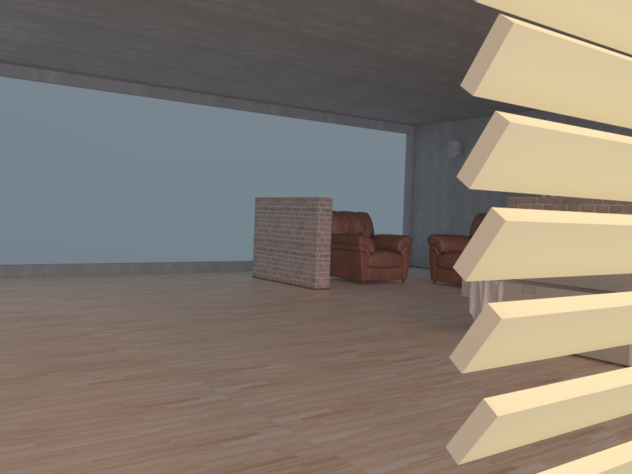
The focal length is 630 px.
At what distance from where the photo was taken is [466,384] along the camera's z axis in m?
3.33

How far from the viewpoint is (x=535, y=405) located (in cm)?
44

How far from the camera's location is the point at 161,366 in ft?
11.3

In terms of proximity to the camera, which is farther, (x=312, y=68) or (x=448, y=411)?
(x=312, y=68)

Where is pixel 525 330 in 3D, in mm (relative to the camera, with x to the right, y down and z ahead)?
(147, 66, 446)

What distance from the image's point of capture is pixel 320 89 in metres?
8.06

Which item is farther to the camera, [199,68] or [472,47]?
[199,68]

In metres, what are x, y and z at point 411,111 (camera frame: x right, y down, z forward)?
(1.45, -1.90, 9.57)

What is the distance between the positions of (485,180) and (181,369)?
3176 millimetres

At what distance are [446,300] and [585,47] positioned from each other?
642 centimetres

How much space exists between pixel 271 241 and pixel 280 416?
210 inches

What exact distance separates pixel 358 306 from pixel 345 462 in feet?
12.5

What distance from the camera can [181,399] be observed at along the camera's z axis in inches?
113

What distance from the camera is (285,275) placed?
769 cm

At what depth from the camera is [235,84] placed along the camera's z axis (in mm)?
7971

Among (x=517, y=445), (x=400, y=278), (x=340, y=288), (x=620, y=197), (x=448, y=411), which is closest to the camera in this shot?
(x=517, y=445)

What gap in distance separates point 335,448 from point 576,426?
1.93 metres

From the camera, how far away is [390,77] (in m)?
7.26

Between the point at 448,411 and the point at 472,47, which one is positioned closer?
the point at 448,411

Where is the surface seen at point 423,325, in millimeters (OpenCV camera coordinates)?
(865, 710, 5106)

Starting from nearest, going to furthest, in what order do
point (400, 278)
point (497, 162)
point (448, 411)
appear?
1. point (497, 162)
2. point (448, 411)
3. point (400, 278)

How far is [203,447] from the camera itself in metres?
2.30

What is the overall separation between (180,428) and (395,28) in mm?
4001
